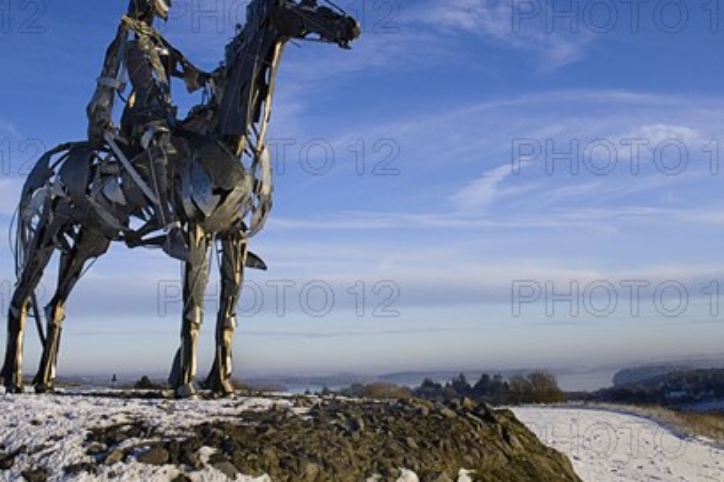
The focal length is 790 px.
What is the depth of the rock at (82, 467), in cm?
788.7
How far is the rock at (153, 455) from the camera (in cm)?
807.0
